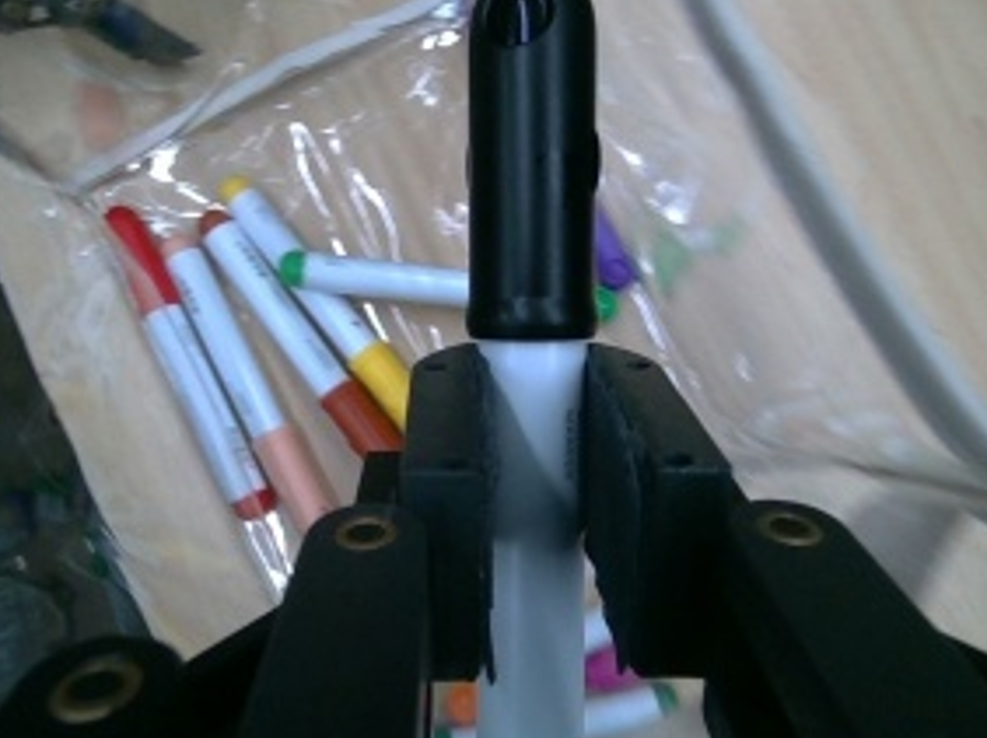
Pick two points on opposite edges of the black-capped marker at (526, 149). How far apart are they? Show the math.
Actual size ≈ 1.8 cm
Opposite edges: (469, 149), (598, 151)
Apparent size = √((598 − 469)² + (151 − 149)²) = 129 px
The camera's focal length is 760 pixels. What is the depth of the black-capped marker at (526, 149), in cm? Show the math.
Distance = focal length × actual size ÷ apparent size = 760 × 1.8 ÷ 129 = 10.6 cm
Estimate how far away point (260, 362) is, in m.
0.310
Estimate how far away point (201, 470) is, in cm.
30.5
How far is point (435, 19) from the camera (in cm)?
33.0
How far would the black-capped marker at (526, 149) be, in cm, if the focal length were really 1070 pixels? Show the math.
Distance = focal length × actual size ÷ apparent size = 1070 × 1.8 ÷ 129 = 14.9 cm
